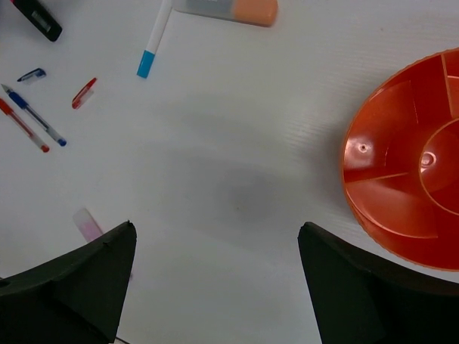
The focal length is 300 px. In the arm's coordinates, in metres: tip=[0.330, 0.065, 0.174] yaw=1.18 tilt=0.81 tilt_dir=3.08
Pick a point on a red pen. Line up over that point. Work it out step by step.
Red pen: at (1, 103)
Going straight down, the gripper lands at: (274, 188)
Error right in the picture ~ -0.394 m
Error up in the picture ~ 0.113 m
Picture right, in the arm's axes = (cos(yaw), sin(yaw)) = (cos(1.18), sin(1.18)) = (0.381, 0.925)
Picture up, in the arm's axes = (-sin(yaw), cos(yaw)) = (-0.925, 0.381)
Move = error right * picture right + error up * picture up = -0.394 * (0.381, 0.925) + 0.113 * (-0.925, 0.381) = (-0.255, -0.321) m
New position = tip + move = (0.330, 0.065) + (-0.255, -0.321) = (0.075, -0.256) m
Length of the move = sqrt((-0.255)**2 + (-0.321)**2) = 0.410 m
Lined up before moving (within 0.02 m)? 0.410 >= 0.02, so no
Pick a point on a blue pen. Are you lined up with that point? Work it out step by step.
Blue pen: at (14, 96)
Going straight down, the gripper lands at: (274, 188)
Error right in the picture ~ -0.366 m
Error up in the picture ~ 0.122 m
Picture right, in the arm's axes = (cos(yaw), sin(yaw)) = (cos(1.18), sin(1.18)) = (0.381, 0.925)
Picture up, in the arm's axes = (-sin(yaw), cos(yaw)) = (-0.925, 0.381)
Move = error right * picture right + error up * picture up = -0.366 * (0.381, 0.925) + 0.122 * (-0.925, 0.381) = (-0.252, -0.292) m
New position = tip + move = (0.330, 0.065) + (-0.252, -0.292) = (0.078, -0.227) m
Length of the move = sqrt((-0.252)**2 + (-0.292)**2) = 0.386 m
Lined up (within 0.02 m)? 0.386 >= 0.02, so no
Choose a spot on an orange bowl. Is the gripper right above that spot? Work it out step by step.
Orange bowl: at (401, 155)
Going straight down, the gripper lands at: (274, 188)
Error right in the picture ~ 0.107 m
Error up in the picture ~ 0.035 m
Picture right, in the arm's axes = (cos(yaw), sin(yaw)) = (cos(1.18), sin(1.18)) = (0.381, 0.925)
Picture up, in the arm's axes = (-sin(yaw), cos(yaw)) = (-0.925, 0.381)
Move = error right * picture right + error up * picture up = 0.107 * (0.381, 0.925) + 0.035 * (-0.925, 0.381) = (0.008, 0.112) m
New position = tip + move = (0.330, 0.065) + (0.008, 0.112) = (0.338, 0.177) m
Length of the move = sqrt(0.008**2 + 0.112**2) = 0.112 m
Lined up (within 0.02 m)? 0.112 >= 0.02, so no
